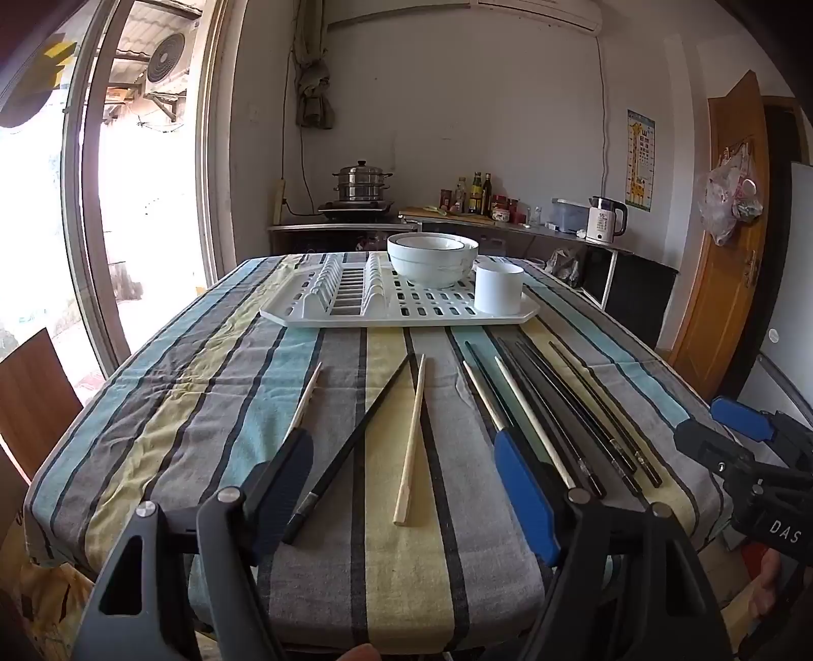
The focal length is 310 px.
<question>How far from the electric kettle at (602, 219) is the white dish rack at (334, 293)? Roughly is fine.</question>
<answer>1396 millimetres</answer>
